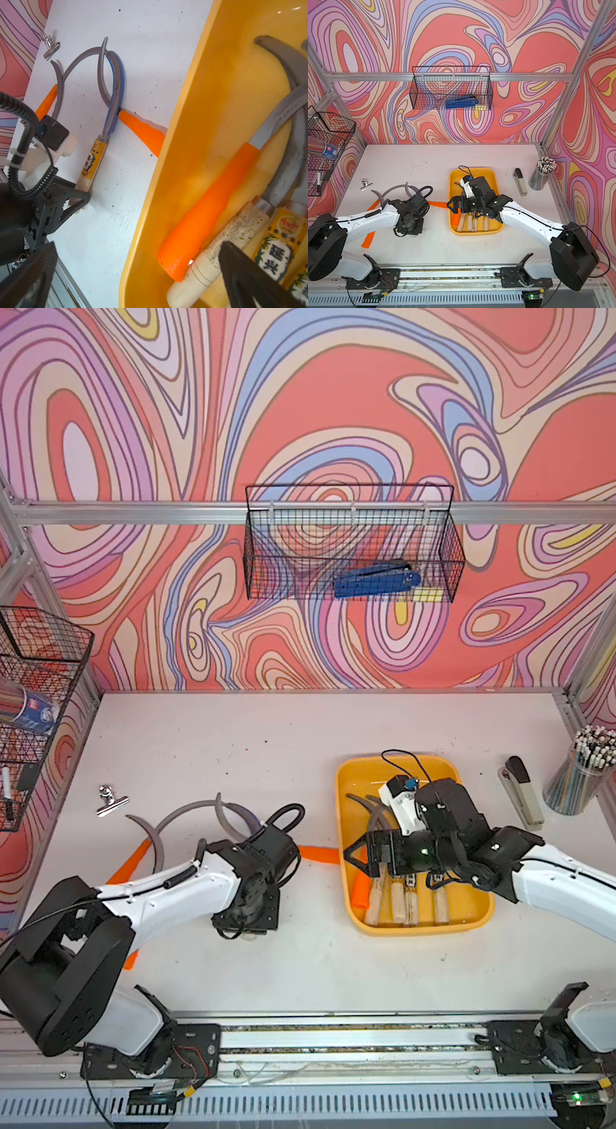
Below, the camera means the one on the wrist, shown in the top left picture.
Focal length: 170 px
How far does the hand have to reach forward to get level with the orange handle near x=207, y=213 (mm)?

66 millimeters

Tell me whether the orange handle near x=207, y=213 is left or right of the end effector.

Right

